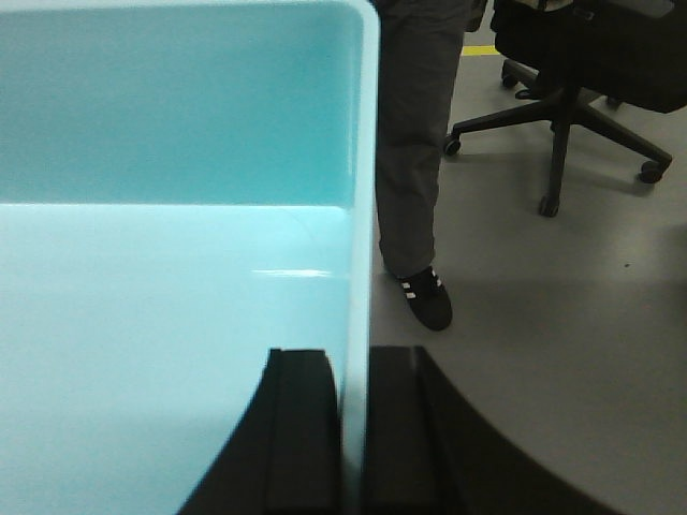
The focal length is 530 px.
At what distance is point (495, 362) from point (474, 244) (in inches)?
14.22

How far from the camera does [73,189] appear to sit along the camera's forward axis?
9.93 inches

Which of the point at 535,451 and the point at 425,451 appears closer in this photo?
the point at 425,451

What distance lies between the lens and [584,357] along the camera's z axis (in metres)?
1.230

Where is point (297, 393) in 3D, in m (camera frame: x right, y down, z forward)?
(-0.008, 0.027, 0.094)

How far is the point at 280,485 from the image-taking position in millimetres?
74

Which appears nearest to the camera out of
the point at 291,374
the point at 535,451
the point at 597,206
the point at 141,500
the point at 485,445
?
the point at 485,445

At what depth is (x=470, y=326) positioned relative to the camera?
1.304 m

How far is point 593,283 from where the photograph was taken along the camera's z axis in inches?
53.74

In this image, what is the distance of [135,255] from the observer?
258mm

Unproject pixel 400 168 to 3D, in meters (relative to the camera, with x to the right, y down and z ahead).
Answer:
(0.111, -0.136, 1.039)

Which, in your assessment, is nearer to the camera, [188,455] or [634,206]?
[188,455]

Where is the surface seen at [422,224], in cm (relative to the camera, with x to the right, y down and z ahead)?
(17.4, -3.2, 118.4)

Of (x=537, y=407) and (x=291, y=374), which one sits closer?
(x=291, y=374)

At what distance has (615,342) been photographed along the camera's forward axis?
49.34 inches

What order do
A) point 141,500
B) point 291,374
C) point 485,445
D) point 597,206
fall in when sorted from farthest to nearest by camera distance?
point 597,206, point 141,500, point 291,374, point 485,445

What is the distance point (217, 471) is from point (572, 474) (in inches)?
46.99

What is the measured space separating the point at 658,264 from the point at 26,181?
4.921ft

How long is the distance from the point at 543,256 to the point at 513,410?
0.449 meters

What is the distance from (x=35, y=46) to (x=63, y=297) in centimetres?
10.7

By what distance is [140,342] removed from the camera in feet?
0.790

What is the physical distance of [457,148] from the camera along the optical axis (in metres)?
1.780

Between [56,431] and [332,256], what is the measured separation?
5.35 inches
